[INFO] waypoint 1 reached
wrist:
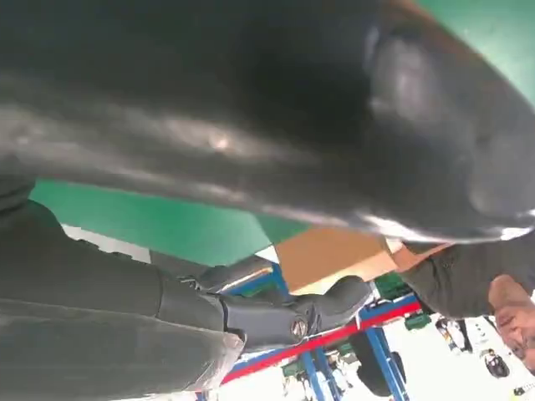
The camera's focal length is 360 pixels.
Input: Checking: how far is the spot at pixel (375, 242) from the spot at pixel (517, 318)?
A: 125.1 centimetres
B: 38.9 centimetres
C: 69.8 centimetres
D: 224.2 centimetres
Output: C
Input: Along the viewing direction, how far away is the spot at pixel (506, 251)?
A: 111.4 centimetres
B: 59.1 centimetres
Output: A
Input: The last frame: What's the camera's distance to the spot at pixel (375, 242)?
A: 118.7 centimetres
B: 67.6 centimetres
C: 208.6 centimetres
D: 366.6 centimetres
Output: B
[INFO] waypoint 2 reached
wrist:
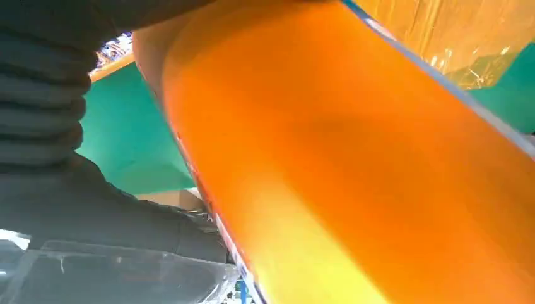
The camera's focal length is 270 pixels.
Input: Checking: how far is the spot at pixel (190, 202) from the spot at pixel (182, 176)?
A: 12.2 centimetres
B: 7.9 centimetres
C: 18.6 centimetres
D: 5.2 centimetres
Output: A
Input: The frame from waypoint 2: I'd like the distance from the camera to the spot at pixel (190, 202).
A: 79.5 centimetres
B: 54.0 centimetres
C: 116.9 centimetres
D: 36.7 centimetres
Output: A
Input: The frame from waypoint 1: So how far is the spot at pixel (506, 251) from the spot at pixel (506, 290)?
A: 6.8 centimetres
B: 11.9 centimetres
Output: B
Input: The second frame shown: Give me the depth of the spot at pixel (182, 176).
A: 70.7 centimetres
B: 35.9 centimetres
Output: A
